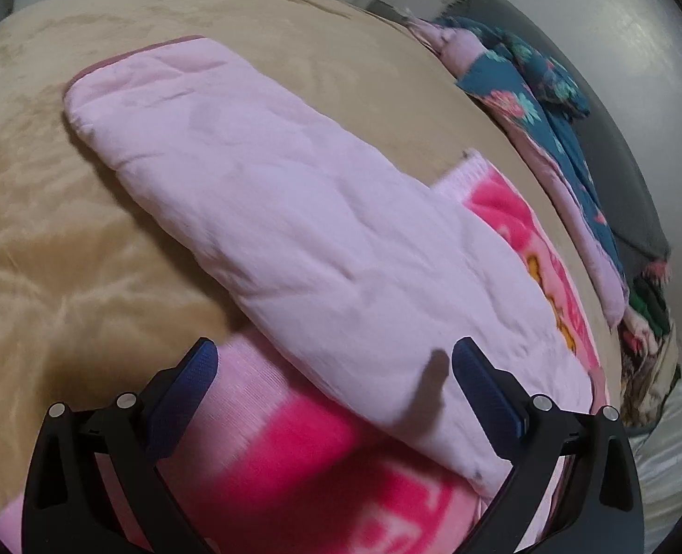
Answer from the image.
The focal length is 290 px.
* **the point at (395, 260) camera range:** 136 mm
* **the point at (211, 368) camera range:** 101 mm
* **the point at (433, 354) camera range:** 120 mm
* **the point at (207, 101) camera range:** 140 mm
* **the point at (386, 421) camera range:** 109 mm
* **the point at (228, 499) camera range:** 82 mm
